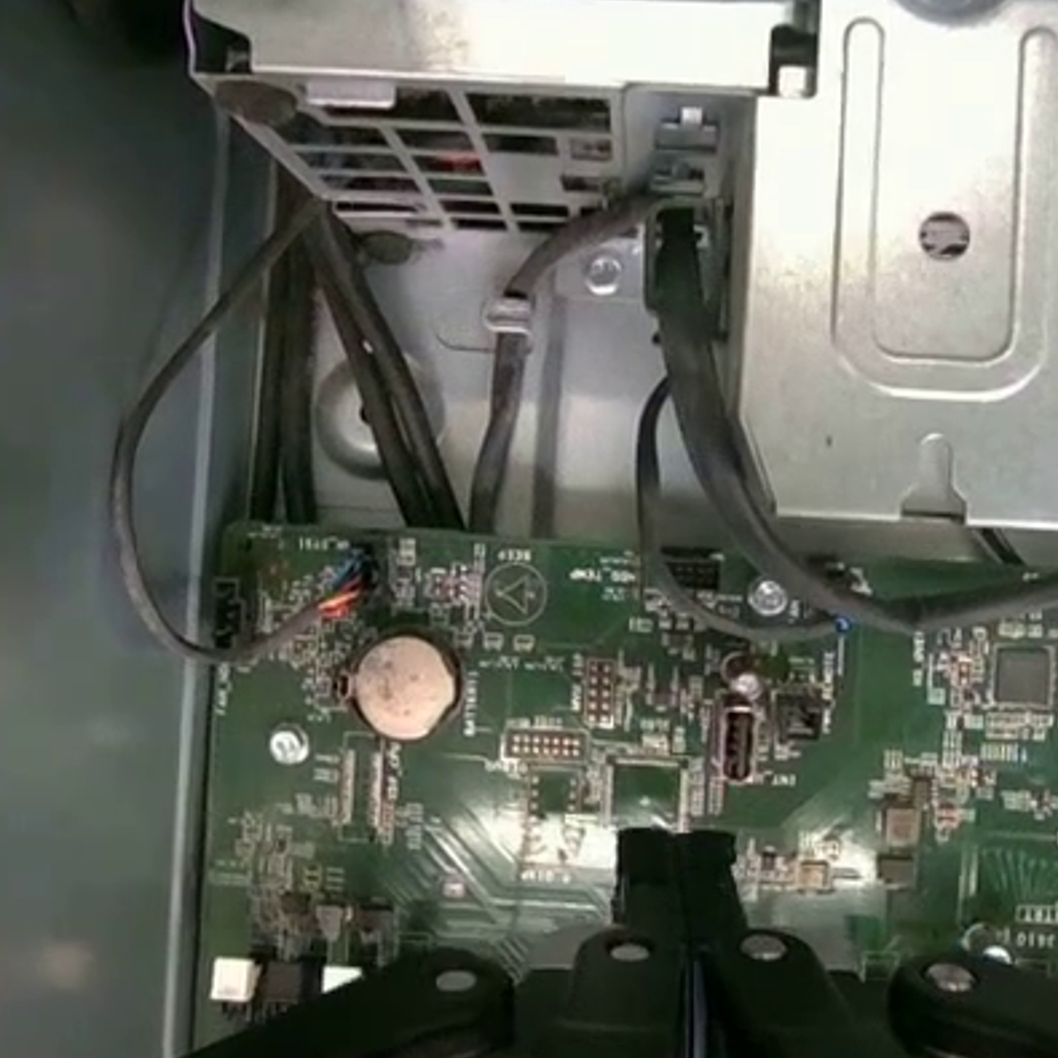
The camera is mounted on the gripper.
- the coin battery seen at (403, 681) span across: 20 millimetres.
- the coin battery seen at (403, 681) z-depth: 207 millimetres.
